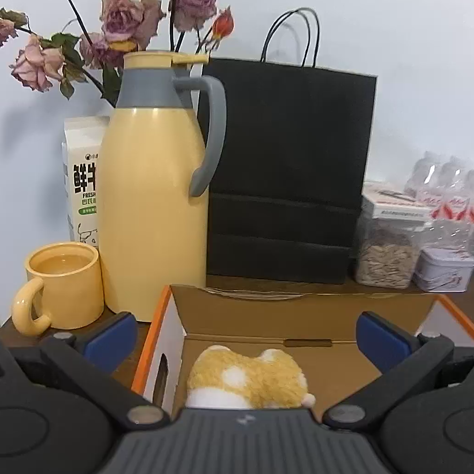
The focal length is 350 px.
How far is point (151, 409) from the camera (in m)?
0.062
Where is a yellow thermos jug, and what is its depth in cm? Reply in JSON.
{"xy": [153, 198], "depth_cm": 35.9}
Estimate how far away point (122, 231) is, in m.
0.369
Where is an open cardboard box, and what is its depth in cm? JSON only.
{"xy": [305, 302], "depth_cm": 37.5}
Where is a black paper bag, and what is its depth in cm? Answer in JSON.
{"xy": [287, 171], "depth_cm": 50.0}
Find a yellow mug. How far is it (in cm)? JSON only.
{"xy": [63, 286], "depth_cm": 34.9}
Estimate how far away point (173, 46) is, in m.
0.396
